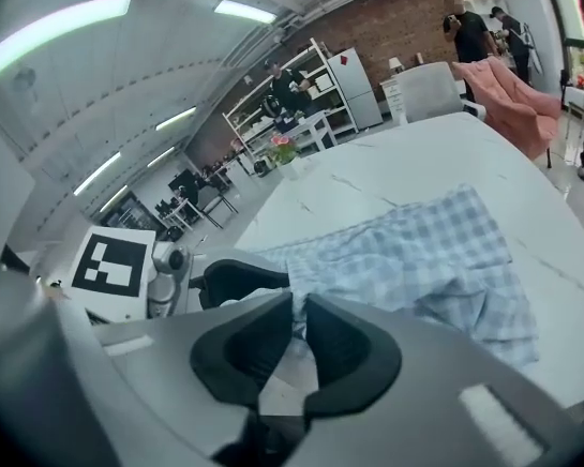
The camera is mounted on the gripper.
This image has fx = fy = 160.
### For this image, determine the depth of the spot at pixel x=437, y=121. Measure in m. Leave out the unit.
0.31

### Where along the depth axis is the spot at pixel x=409, y=137, counting from the camera in m? Leave out the unit.
0.34

### Please give distance of the spot at pixel x=437, y=121 from the spot at pixel x=239, y=160. Measure in m. Leave out the unit.
5.52

